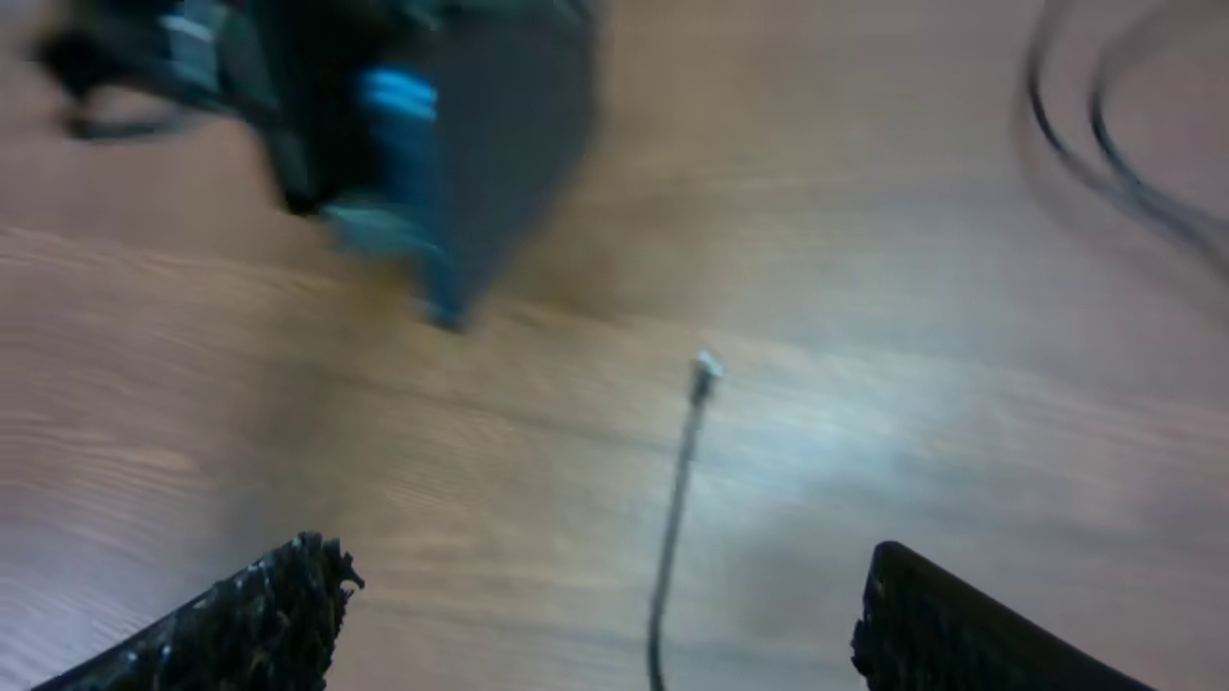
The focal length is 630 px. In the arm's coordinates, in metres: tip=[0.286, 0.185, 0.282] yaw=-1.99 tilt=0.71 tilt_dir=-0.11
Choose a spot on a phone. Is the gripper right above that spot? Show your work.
Phone: at (488, 133)
Going straight down, the gripper lands at: (735, 515)
Gap right in the image: about -0.045 m
Gap up in the image: about 0.106 m
Image right, in the arm's axes = (cos(yaw), sin(yaw)) = (cos(-1.99), sin(-1.99)) = (-0.407, -0.913)
Image up, in the arm's axes = (-sin(yaw), cos(yaw)) = (0.913, -0.407)
Move = gap right * image right + gap up * image up = -0.045 * (-0.407, -0.913) + 0.106 * (0.913, -0.407) = (0.115, -0.002) m
New position = tip + move = (0.286, 0.185) + (0.115, -0.002) = (0.401, 0.183) m
Length of the move = sqrt(0.115^2 + (-0.002)^2) = 0.115 m
Lined up (within 0.02 m)? 0.115 >= 0.02, so no
